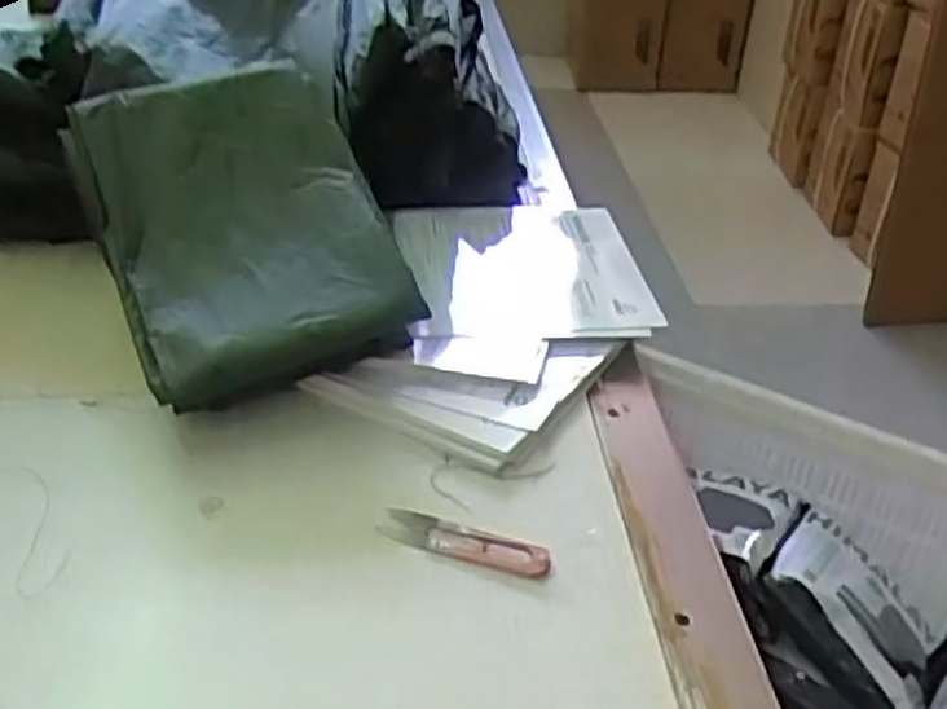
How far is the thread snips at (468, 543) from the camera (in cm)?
56.7
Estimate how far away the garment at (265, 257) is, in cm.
69.4
